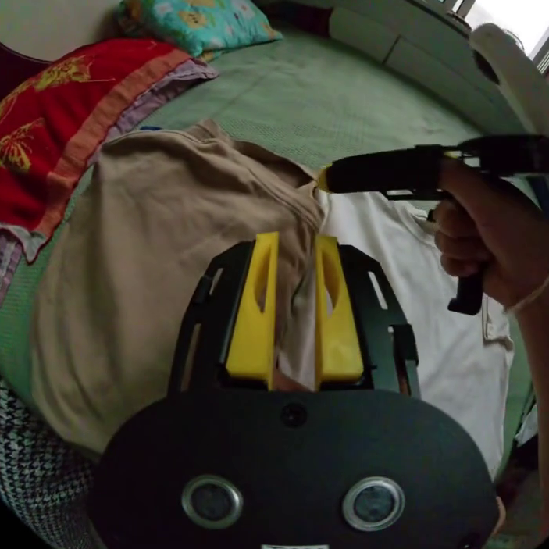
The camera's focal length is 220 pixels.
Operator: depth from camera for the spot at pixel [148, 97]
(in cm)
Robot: 36.0 centimetres
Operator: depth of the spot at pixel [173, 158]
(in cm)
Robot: 23.2 centimetres
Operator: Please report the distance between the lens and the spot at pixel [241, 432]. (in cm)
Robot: 4.8 centimetres
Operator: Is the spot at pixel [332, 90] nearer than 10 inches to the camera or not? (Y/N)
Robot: N
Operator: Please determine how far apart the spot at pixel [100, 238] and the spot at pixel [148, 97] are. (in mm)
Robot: 412 millimetres
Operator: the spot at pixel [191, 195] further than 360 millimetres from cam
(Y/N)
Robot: N
